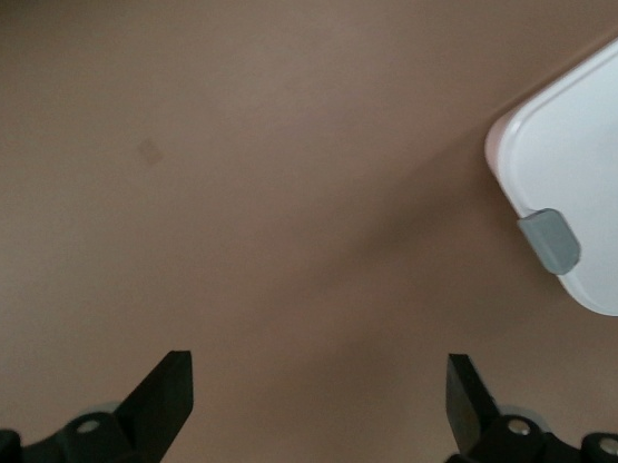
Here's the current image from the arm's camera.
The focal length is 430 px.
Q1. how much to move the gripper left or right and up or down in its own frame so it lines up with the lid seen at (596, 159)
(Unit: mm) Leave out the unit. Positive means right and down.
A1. (232, -79)

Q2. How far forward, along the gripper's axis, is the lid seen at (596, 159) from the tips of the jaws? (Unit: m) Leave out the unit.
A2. 0.228

